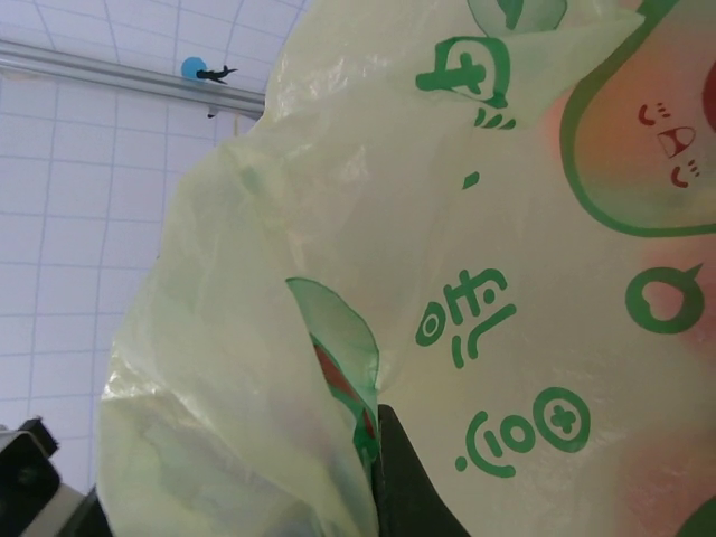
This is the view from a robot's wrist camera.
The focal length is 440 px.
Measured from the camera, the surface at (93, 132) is 73.1 centimeters away.
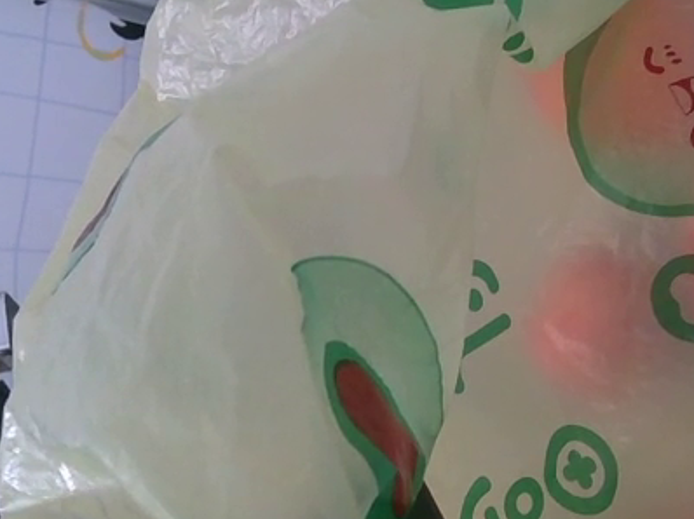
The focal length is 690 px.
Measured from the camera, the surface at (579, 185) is 21.3 centimeters away.
